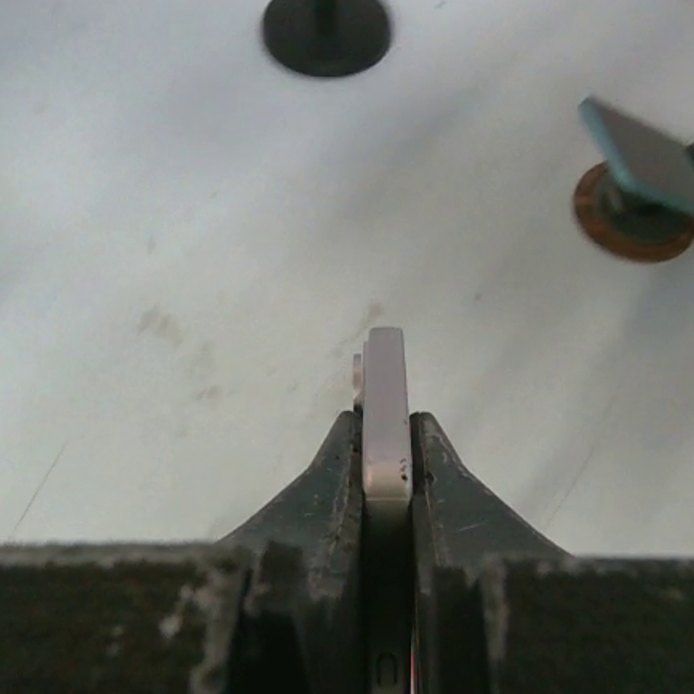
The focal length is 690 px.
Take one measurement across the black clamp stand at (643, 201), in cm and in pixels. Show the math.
Actual size ≈ 8.7 cm
Edge pixels: (623, 256), (669, 136)
Size in the image = √((669 − 623)² + (256 − 136)²) = 129 px
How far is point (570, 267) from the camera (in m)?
0.489
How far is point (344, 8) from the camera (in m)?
0.590
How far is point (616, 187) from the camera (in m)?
0.497
